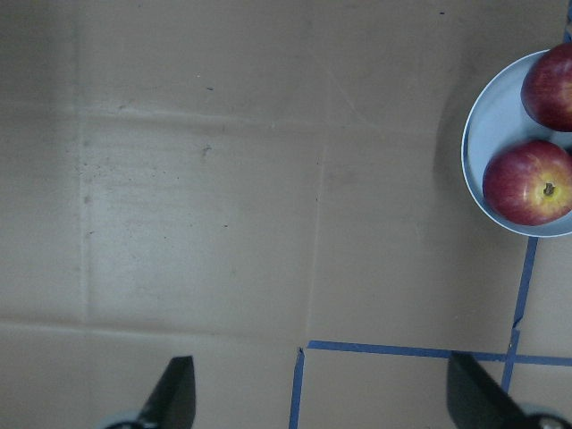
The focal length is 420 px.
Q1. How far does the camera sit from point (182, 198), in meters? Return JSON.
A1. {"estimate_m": 0.436}

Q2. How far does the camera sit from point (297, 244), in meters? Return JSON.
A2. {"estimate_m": 0.445}

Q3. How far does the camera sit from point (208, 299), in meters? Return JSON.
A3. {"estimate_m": 0.456}

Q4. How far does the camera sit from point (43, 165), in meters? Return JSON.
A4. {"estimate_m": 0.431}

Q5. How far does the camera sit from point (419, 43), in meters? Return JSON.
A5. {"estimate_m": 0.407}

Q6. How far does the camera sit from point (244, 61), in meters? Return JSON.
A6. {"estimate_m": 0.411}

